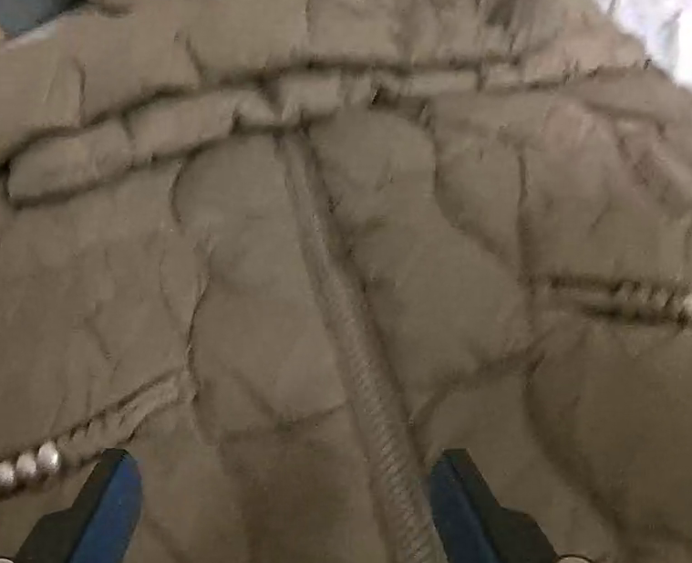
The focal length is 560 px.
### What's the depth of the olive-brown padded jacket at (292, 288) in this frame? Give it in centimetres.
20.6 centimetres

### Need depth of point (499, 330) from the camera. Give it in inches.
7.2 inches

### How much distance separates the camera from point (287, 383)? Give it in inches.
7.1 inches

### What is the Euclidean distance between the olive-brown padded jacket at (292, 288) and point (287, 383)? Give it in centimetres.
4.0 centimetres

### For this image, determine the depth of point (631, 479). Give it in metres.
0.142 metres

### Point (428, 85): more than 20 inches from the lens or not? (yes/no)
no

